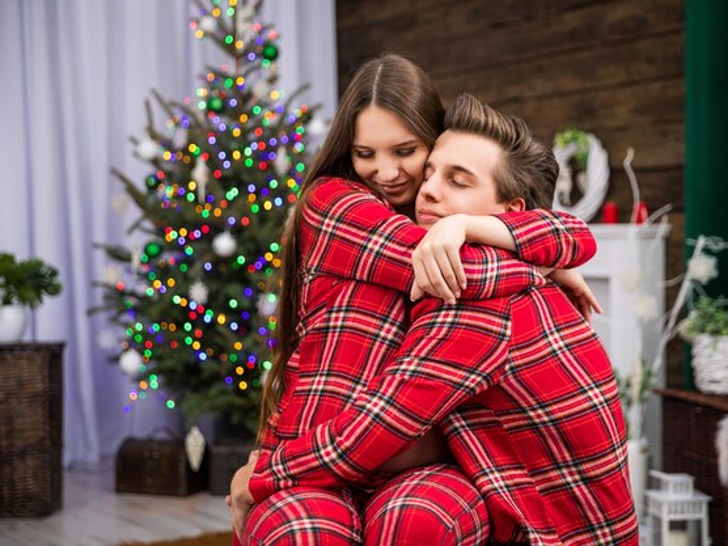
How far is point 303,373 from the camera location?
1555 millimetres

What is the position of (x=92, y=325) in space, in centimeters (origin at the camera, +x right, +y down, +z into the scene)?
(-131, 25, 504)

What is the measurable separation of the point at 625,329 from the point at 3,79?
9.84 ft

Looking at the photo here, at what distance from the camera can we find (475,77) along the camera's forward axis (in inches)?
190

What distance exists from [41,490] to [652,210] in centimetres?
255

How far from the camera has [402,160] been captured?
1.71 m

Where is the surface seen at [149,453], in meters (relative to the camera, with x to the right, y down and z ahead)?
(-0.86, 0.72, 4.18)

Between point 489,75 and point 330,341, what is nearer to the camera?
point 330,341

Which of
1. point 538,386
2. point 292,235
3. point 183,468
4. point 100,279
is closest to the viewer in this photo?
point 538,386

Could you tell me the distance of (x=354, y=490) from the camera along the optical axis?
4.95 ft

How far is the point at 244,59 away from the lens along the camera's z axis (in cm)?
473

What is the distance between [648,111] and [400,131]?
102 inches

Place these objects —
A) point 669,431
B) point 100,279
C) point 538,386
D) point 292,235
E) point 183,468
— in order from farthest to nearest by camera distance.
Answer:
point 100,279, point 183,468, point 669,431, point 292,235, point 538,386

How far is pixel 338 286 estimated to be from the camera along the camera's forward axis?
1.58 metres

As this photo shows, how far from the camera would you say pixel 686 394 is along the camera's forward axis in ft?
10.9

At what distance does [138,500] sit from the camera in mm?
4098

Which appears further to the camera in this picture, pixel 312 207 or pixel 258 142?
pixel 258 142

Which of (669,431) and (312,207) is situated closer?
(312,207)

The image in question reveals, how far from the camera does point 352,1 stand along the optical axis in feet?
18.7

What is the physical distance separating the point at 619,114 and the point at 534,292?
2.82 meters

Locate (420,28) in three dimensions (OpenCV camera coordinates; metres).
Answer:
(0.28, -1.22, 5.16)

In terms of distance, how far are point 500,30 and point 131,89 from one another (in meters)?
1.80

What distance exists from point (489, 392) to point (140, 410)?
12.6 ft
